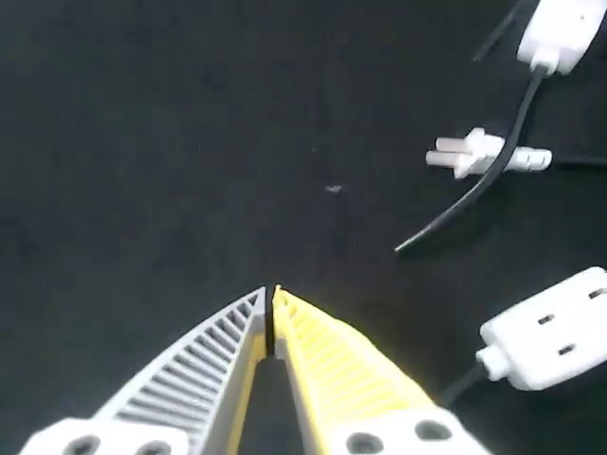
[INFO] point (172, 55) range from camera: 24 cm.
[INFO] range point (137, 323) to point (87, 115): 12 cm.
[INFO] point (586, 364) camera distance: 15 cm.
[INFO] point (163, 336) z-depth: 19 cm.
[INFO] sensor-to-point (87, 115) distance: 23 cm.
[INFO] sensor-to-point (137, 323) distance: 19 cm.
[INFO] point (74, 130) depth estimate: 23 cm.
